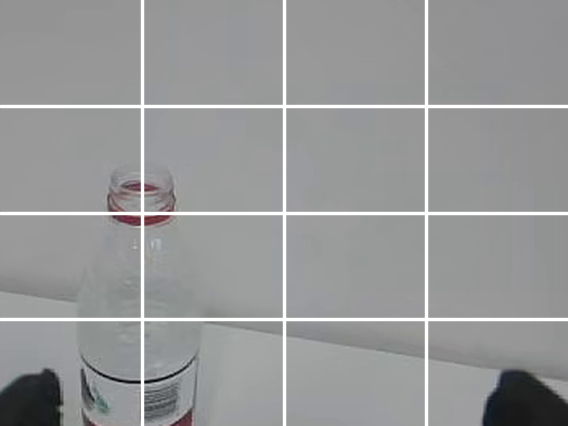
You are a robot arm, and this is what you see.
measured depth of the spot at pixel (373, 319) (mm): 630
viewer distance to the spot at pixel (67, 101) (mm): 563
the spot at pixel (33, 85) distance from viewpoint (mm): 560
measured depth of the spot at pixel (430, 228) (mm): 579
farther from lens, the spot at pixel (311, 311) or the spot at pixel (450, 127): spot at pixel (311, 311)
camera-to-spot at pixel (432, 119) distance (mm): 534
